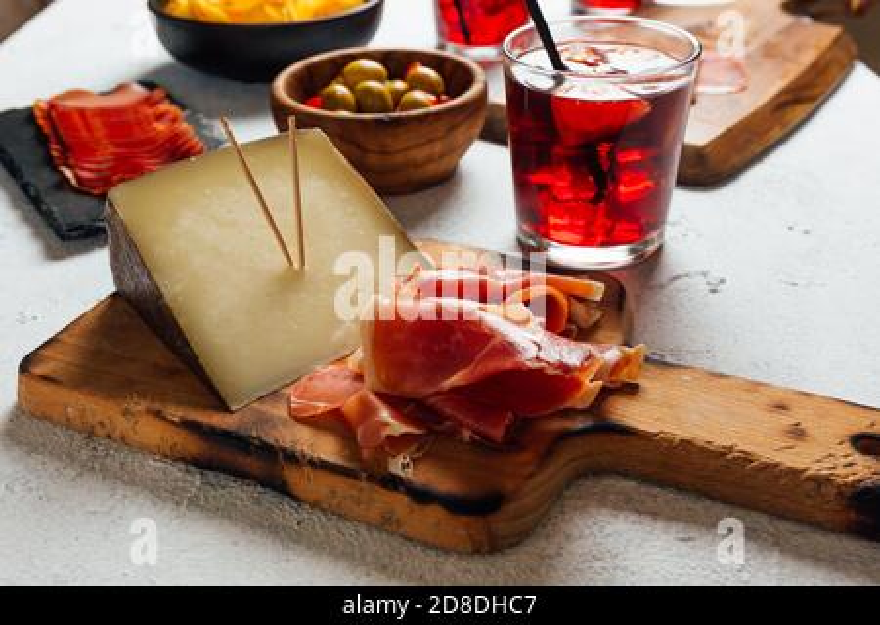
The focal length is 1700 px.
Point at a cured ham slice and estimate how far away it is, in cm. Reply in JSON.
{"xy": [458, 364], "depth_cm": 63.0}
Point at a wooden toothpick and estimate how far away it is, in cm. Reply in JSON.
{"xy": [257, 190], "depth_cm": 69.1}
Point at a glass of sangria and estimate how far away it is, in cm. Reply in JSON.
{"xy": [597, 135], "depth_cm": 72.1}
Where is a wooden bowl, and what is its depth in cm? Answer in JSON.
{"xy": [392, 133], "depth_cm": 79.1}
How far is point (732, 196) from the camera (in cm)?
83.4
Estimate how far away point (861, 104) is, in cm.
93.5
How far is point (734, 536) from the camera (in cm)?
60.6
